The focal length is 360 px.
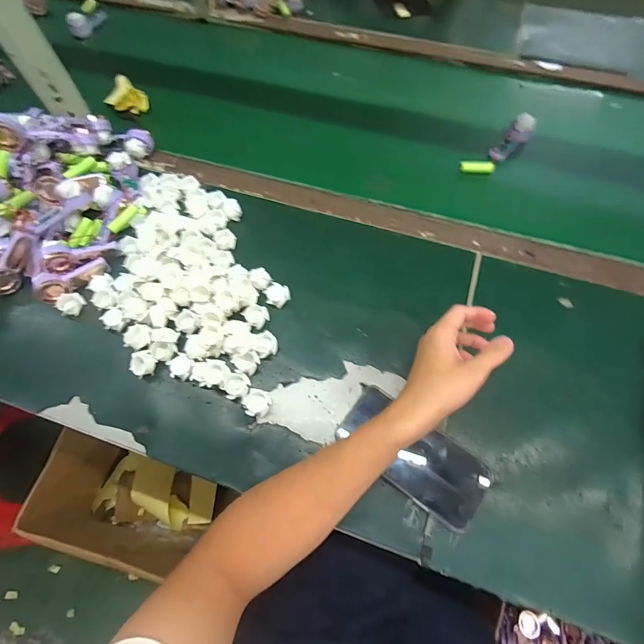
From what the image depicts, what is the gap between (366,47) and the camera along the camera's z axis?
758 mm

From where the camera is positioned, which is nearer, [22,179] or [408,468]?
[408,468]

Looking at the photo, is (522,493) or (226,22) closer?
(522,493)

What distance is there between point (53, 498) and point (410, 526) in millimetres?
779

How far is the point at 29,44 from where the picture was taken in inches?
18.94

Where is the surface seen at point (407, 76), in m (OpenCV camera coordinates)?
(0.170, -0.491, 0.722)

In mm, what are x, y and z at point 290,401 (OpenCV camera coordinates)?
(-39, 97, 443)

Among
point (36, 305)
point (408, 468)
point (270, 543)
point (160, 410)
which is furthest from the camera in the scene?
point (36, 305)

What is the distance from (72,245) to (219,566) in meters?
0.467

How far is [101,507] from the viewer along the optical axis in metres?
0.956

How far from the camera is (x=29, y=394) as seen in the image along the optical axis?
0.457m

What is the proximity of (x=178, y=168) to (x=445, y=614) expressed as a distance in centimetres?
75.8

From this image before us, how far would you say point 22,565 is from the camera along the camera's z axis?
41.33 inches

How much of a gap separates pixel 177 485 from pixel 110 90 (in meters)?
0.893

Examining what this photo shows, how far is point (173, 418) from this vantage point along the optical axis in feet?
1.443

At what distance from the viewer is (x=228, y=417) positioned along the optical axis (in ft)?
1.424

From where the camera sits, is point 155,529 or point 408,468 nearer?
point 408,468

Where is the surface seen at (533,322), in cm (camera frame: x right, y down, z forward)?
(29.3, 0.0, 49.9)

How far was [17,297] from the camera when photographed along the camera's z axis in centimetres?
50.8

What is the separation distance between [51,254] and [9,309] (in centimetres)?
12.5

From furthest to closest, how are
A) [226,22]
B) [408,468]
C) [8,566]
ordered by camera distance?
[8,566]
[226,22]
[408,468]

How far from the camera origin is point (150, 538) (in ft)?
2.733

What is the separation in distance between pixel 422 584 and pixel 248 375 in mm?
368
